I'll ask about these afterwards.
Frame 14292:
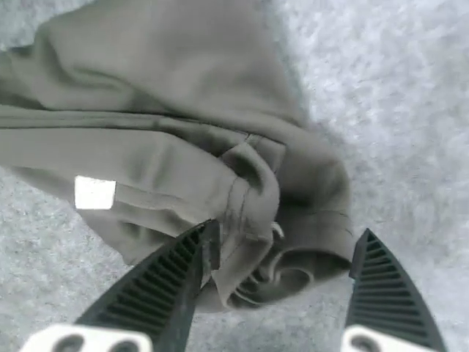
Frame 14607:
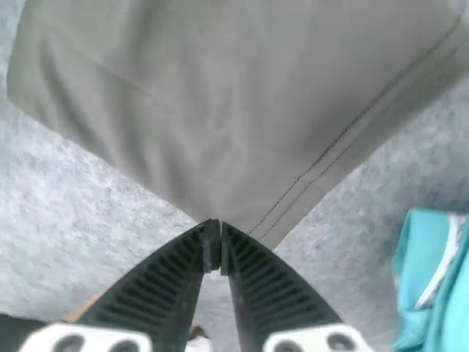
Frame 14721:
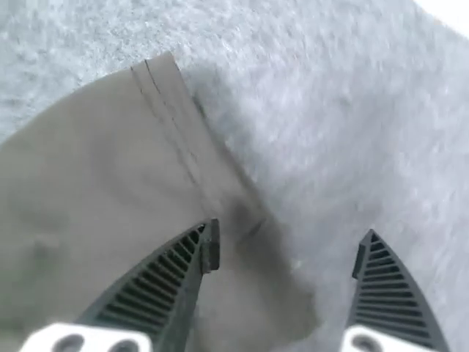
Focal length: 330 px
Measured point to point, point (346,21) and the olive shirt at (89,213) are 188 millimeters apart.
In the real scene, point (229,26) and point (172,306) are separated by 165 millimeters, point to point.
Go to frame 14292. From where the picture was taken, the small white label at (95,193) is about 156 millimeters away.
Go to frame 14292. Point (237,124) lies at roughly 154 millimeters from the camera.
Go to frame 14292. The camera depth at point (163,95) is 146 millimeters.
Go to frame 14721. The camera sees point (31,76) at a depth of 172 millimeters.
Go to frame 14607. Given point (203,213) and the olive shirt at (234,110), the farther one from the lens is point (203,213).
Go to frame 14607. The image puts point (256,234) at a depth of 225 millimeters.
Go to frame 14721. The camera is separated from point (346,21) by 211 millimeters.
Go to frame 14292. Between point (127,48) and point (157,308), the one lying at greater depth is point (127,48).
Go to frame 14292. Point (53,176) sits 155 millimeters from the camera.
